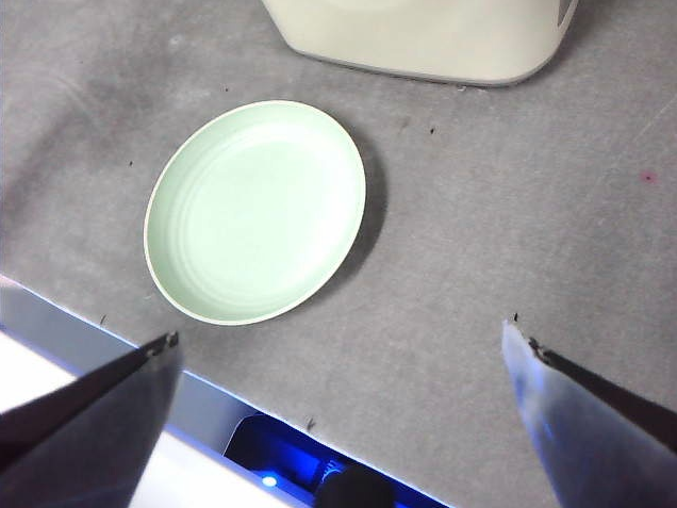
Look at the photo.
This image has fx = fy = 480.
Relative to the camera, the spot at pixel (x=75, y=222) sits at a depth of 47.8 cm.
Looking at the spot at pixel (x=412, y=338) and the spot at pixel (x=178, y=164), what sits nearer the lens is the spot at pixel (x=412, y=338).
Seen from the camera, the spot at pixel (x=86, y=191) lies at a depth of 48.6 cm.
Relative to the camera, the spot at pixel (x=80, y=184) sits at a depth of 49.2 cm.
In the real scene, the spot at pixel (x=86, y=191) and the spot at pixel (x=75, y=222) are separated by 3.3 cm, point to point.
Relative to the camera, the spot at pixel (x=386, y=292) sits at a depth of 35.6 cm.
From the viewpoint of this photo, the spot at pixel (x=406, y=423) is 32.5 cm away.
